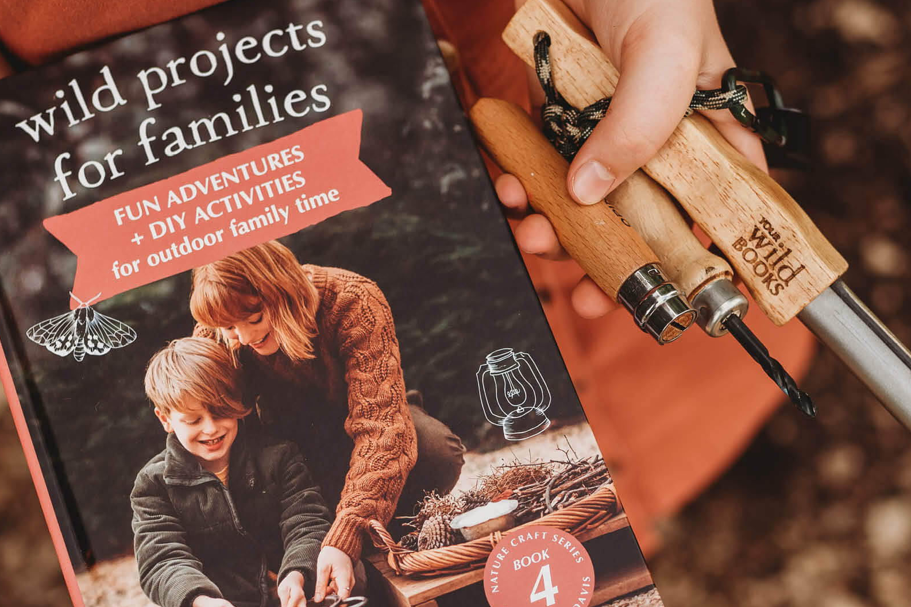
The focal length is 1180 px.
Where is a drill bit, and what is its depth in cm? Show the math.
Location: (769, 365)
Edge pixels: (728, 318), (814, 414)
Span in the image = √((814 − 728)² + (414 − 318)²) = 129 px
Real span ≈ 3.6 cm
Depth = focal length × real span / span in the image = 1180 × 3.6 / 129 = 32.9 cm
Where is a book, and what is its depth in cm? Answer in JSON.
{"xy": [304, 421], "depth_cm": 32.3}
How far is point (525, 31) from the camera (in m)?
0.352
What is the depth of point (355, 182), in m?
0.333
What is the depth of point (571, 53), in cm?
34.8
